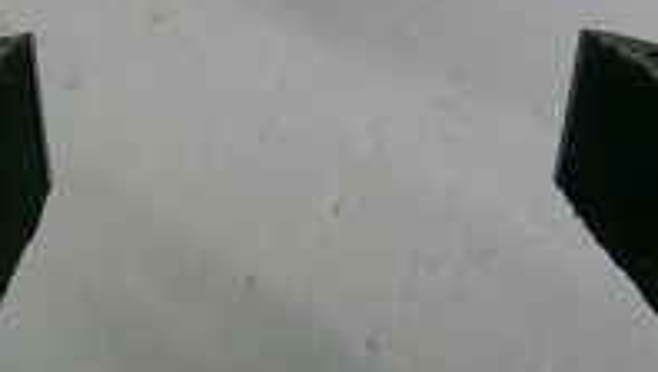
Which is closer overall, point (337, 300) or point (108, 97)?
point (337, 300)

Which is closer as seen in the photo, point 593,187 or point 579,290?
point 593,187

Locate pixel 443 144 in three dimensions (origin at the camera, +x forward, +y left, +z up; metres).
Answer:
(0.186, -0.028, 0.011)

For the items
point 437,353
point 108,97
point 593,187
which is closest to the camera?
point 593,187

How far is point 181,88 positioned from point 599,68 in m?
0.116

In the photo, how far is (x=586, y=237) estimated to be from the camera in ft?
0.571

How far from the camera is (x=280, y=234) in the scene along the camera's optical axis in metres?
0.167

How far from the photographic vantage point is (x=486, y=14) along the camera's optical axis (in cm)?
21.3

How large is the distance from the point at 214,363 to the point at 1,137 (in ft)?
0.246

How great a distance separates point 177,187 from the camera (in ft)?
0.563

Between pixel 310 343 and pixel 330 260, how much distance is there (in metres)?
0.020

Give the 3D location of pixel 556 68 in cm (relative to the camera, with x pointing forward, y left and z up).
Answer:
(20.3, -6.2, 3.3)

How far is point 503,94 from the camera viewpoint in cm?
19.7

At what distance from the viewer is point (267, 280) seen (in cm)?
16.1

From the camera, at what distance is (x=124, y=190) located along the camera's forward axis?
170 millimetres

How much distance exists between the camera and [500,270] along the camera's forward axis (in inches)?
6.59

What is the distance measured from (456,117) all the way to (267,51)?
54 mm

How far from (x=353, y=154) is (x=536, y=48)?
0.215 ft

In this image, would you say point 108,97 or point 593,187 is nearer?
point 593,187

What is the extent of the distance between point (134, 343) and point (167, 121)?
0.059 meters

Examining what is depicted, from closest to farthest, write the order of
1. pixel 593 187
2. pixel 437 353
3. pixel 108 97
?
1. pixel 593 187
2. pixel 437 353
3. pixel 108 97

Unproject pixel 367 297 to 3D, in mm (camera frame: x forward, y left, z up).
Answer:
(161, -8, -24)

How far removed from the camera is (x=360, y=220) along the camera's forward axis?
0.562 feet
